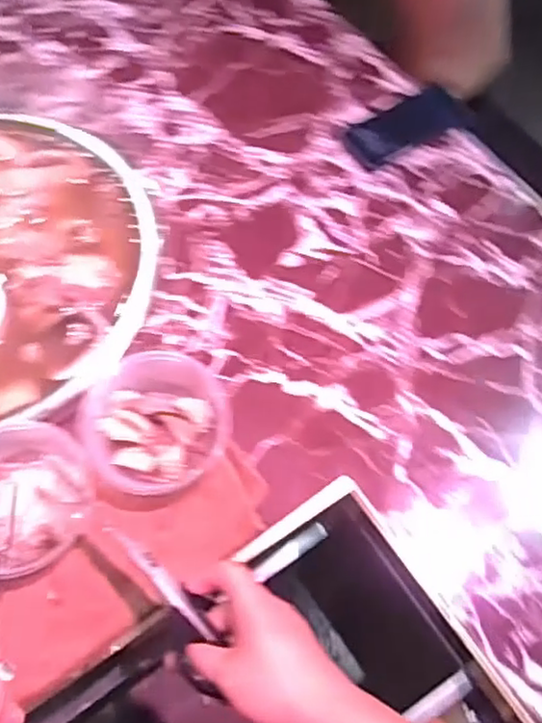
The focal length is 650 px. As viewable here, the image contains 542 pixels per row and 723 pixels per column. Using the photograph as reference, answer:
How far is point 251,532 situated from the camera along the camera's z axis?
24.63 inches

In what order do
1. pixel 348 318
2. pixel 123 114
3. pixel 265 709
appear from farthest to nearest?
pixel 123 114 > pixel 348 318 > pixel 265 709

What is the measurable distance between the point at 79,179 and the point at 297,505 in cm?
48.3

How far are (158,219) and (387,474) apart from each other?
395mm

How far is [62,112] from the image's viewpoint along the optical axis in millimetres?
842

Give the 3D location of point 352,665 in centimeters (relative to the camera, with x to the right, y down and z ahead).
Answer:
(16.9, 62.7, 135.3)

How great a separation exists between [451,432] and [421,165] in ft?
1.123

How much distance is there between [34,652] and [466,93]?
1.001 meters

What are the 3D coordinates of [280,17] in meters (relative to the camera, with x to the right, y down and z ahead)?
(0.013, -0.480, 0.911)

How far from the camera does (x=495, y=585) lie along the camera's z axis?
0.609m

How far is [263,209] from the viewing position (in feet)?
2.566

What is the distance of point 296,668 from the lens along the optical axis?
1.408 ft

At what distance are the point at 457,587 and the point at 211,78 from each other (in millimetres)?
689

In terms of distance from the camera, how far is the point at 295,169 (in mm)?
800

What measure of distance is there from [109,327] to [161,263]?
0.097 m

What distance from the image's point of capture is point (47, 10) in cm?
92.5

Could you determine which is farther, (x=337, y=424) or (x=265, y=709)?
(x=337, y=424)

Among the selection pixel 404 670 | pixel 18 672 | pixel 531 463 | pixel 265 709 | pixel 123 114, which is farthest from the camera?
pixel 404 670

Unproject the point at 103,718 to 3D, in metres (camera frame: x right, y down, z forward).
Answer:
(-0.326, 0.695, 1.282)

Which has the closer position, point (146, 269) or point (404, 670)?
point (146, 269)

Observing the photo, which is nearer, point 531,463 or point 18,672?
point 18,672

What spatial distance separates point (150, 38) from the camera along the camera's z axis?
0.904 m

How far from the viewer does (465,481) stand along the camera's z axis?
2.111 ft
